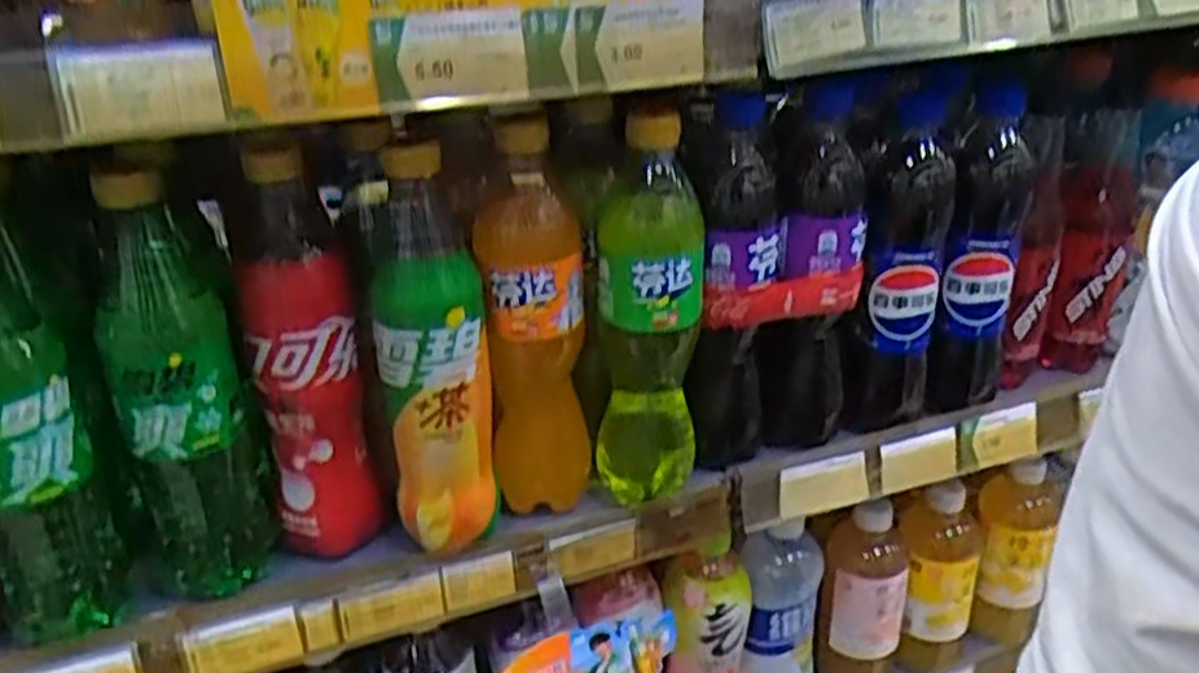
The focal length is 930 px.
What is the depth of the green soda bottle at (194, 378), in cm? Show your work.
Edges: (117, 160), (226, 596)
Actual size ≈ 24.0 cm
Size in the image = √((226 - 117)² + (596 - 160)²) = 449 px
Distance = focal length × actual size / size in the image = 930 × 24.0 / 449 = 49.7 cm
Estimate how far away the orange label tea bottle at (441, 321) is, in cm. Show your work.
Edges: (413, 140), (447, 554)
Actual size ≈ 23.5 cm
Size in the image = √((447 - 413)² + (554 - 140)²) = 415 px
Distance = focal length × actual size / size in the image = 930 × 23.5 / 415 = 52.7 cm
